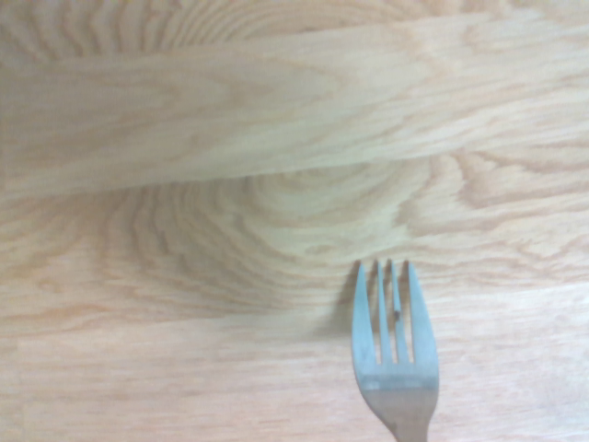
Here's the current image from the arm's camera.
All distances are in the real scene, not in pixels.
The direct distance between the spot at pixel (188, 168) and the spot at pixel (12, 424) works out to 113 millimetres.
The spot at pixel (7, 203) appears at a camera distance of 207 millimetres.
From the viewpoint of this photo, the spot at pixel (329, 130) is 204 millimetres away.
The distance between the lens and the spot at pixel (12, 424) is 204 millimetres.
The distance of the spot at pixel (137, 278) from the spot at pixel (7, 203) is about 55 millimetres.
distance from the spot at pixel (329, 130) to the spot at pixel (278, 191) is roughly 29 millimetres
